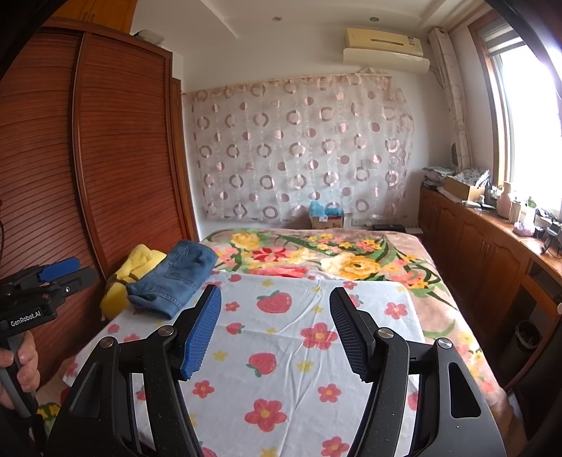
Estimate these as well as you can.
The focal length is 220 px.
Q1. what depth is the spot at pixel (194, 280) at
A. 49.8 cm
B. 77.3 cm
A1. A

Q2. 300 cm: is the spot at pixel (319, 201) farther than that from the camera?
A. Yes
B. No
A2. B

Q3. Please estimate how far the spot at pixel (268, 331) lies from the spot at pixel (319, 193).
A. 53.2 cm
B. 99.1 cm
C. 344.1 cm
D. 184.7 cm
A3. D

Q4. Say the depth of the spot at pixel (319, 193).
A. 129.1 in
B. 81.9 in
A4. B

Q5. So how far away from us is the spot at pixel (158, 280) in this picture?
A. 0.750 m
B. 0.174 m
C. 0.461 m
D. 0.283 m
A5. C

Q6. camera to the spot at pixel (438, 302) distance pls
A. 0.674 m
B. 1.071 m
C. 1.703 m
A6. A

